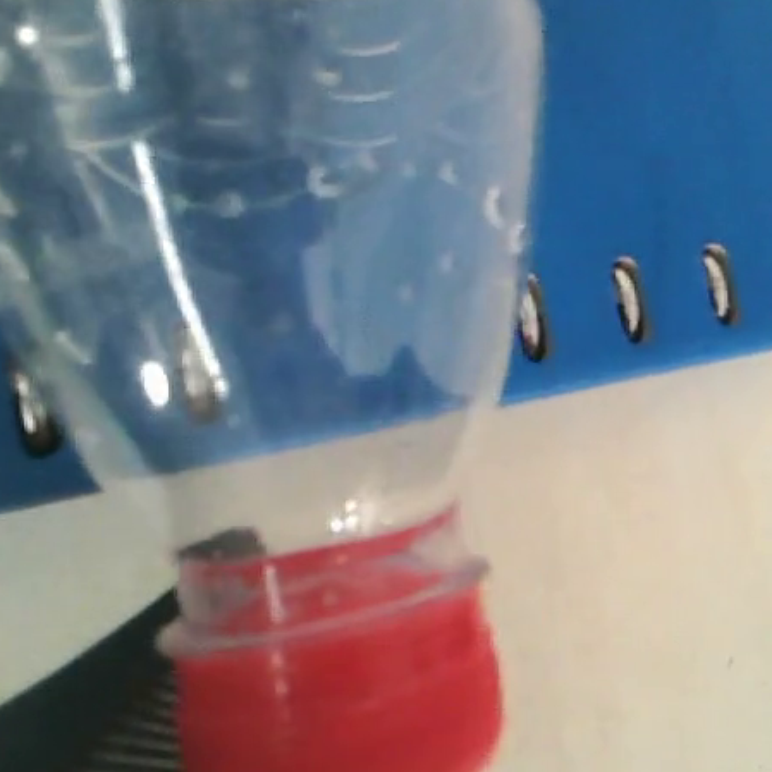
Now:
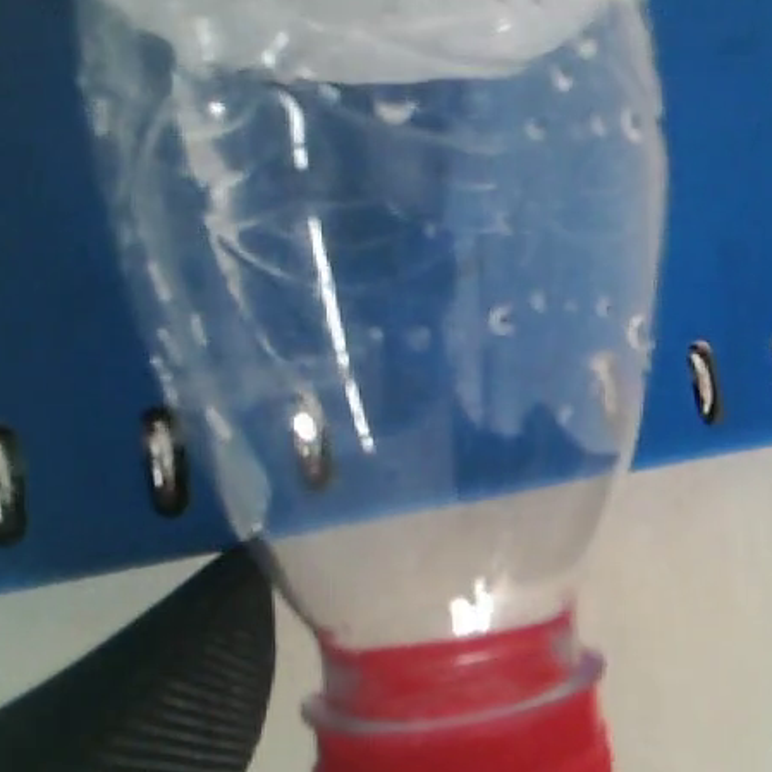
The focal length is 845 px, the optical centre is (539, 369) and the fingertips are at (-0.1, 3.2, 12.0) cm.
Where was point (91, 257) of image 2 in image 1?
out of view
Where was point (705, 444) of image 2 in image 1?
[632, 364]
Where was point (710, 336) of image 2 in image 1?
[635, 251]
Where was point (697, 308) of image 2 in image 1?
[617, 224]
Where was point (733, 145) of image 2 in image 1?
[651, 50]
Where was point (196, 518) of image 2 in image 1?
[65, 458]
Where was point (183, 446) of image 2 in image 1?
[48, 385]
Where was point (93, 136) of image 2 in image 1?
out of view
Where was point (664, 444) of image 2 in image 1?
[586, 366]
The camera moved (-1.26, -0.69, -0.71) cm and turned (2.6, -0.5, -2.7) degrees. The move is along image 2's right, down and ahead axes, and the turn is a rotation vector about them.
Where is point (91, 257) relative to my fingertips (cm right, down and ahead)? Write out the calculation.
Same point in image 1: out of view, so can't triangulate
Estimated depth ≈ 11.5 cm
Right of the camera = (x - centre x) · depth / focal length = (91 - 539) · 11.5 / 845 = -6.1 cm
Down from the camera = (y - centre y) · depth / focal length = (257 - 369) · 11.5 / 845 = -1.5 cm
From the fingertips = (right, down, depth) - fingertips = (-6.1, -1.5, 11.5) - (-0.1, 3.2, 12.0) = (-6.0, -4.7, -0.5) cm
Between the fingers? no
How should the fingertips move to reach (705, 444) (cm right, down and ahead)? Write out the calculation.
Same point in image 1: (632, 364)
Lens distortion: small
Without the rotation = (632, 364) rotated by (-2.6, 0.5, 2.7) degrees = (639, 407)
Parallax in x = 639 - 705 = -66 px
Pixels from centre = 639 - 539 = 100 px
Depth = (focal length · move right - pixels from centre · move ahead) / parallax = (845 · (-1.26) - 100 · (-0.71)) / (-66) = (-1064.7 - (-71)) / (-66) = -993.7 / (-66) = 15.1 cm
Right of the camera = (x - centre x) · depth / focal length = (705 - 539) · 15.1 / 845 = 3.0 cm
Down from the camera = (y - centre y) · depth / focal length = (444 - 369) · 15.1 / 845 = 1.3 cm
From the fingertips = (right, down, depth) - fingertips = (3.0, 1.3, 15.1) - (-0.1, 3.2, 12.0) = (3.1, -1.9, 3.1) cm
Between the fingers? no
